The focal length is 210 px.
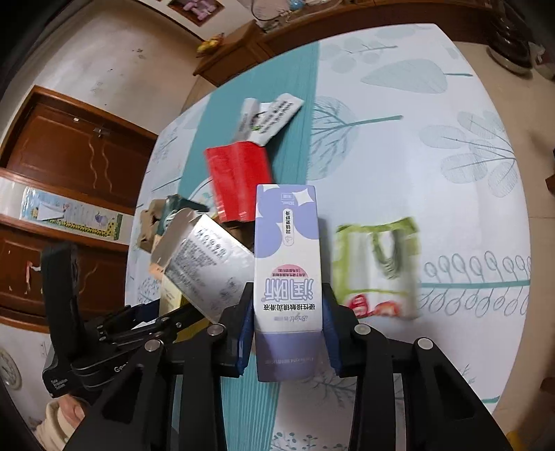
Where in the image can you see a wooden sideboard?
(243, 45)

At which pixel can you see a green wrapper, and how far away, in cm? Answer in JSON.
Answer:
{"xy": [376, 267], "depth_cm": 12.5}

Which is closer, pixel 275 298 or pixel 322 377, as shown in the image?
pixel 275 298

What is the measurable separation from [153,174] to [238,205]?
0.364m

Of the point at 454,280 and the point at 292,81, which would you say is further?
the point at 292,81

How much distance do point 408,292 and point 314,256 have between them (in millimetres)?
64

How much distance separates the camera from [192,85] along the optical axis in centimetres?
203.9

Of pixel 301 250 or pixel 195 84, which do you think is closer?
pixel 301 250

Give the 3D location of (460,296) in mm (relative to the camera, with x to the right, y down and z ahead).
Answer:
(103, 34, 92)

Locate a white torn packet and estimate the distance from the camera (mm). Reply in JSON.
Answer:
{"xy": [267, 118], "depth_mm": 186}

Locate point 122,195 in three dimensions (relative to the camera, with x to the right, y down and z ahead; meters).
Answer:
(-1.643, -0.427, 1.630)

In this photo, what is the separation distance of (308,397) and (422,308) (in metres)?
0.106

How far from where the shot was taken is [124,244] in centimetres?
154.8

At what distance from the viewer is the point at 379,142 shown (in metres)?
0.137

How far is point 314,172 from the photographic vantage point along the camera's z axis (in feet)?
0.535

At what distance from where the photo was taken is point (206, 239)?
0.129 meters

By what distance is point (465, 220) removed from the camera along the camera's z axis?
97 mm

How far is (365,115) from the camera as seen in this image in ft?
0.480

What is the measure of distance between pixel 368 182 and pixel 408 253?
0.184 feet

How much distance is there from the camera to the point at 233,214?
154 millimetres
